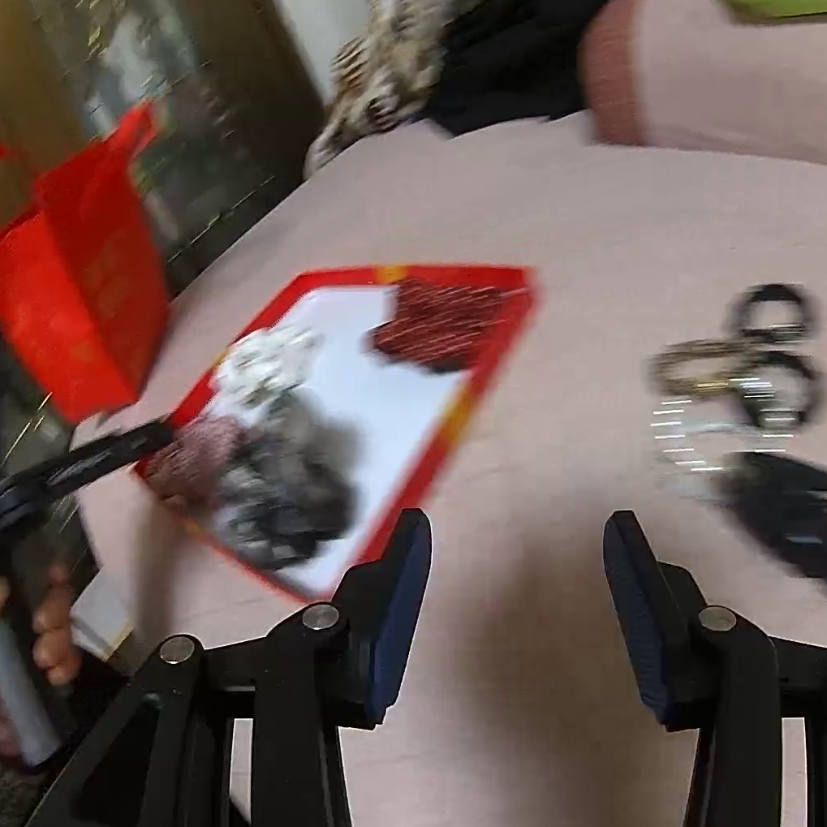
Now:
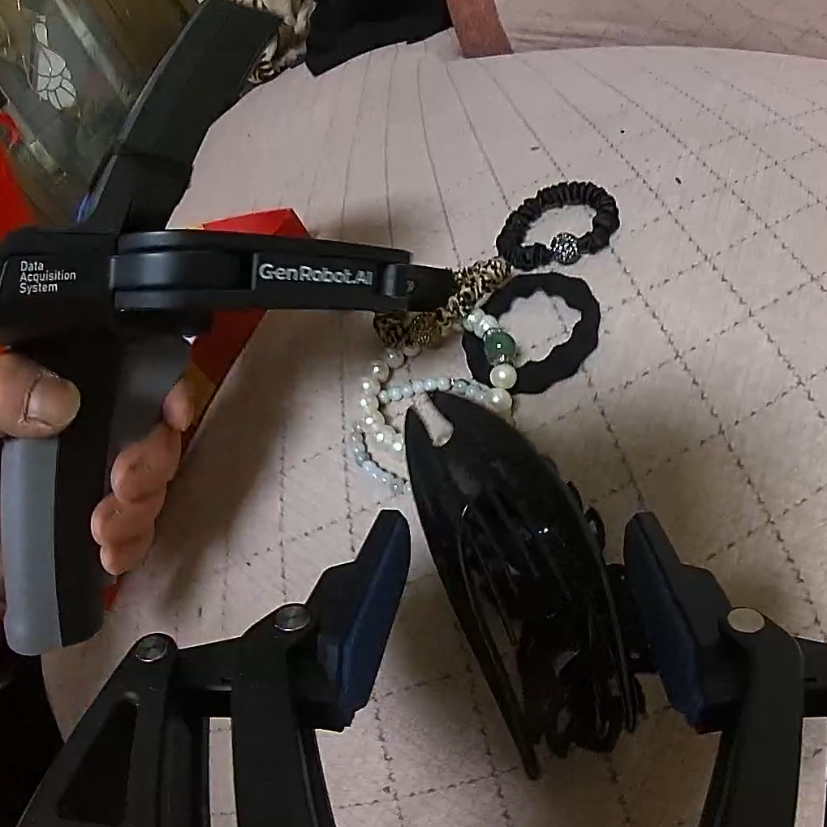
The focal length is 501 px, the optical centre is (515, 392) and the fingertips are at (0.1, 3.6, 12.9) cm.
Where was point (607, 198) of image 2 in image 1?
[804, 298]
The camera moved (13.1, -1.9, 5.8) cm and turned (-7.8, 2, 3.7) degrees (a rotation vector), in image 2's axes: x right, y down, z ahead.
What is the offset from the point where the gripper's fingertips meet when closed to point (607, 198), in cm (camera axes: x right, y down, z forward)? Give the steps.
In image 1: (804, 298)
Lens distortion: too large to triangulate
Estimated depth ≈ 21.7 cm
Right of the camera ≈ 4.3 cm
Down from the camera ≈ -9.0 cm
From the fingertips = (right, down, depth) - fingertips = (4.3, -9.0, 21.7) - (0.1, 3.6, 12.9) = (4.2, -12.6, 8.8) cm
If I closed now, would that point be between the fingertips? no
